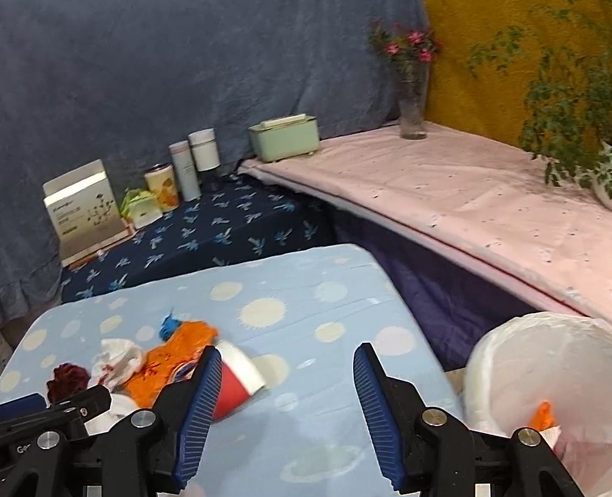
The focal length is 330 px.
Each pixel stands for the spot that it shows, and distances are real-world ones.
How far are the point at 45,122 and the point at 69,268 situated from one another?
435 millimetres

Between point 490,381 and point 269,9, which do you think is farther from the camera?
point 269,9

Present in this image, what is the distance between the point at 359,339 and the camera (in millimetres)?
374

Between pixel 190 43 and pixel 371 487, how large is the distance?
1.097 m

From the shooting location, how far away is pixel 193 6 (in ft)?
2.548

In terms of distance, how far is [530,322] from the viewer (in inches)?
12.76

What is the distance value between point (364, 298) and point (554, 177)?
0.510 m

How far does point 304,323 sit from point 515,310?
16.69 inches

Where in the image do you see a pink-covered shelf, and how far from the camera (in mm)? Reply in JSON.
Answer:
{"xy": [528, 222], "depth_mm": 492}

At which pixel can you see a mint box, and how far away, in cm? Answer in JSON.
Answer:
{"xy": [286, 139], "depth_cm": 95.1}

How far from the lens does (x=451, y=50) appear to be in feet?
3.011

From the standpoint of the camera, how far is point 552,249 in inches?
15.93

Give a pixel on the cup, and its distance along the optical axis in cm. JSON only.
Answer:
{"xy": [237, 379], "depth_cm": 30.5}

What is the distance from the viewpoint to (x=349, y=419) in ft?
0.928

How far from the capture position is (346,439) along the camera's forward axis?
0.264m

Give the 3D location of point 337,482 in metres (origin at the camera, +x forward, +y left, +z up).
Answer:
(0.228, -0.029, -0.193)

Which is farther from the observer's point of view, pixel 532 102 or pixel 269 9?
pixel 269 9

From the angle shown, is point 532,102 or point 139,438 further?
point 532,102

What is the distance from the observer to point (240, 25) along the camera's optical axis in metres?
0.872

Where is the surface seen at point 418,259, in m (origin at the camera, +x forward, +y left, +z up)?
(0.747, -0.262, -0.023)

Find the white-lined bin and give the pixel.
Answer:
[571,395]
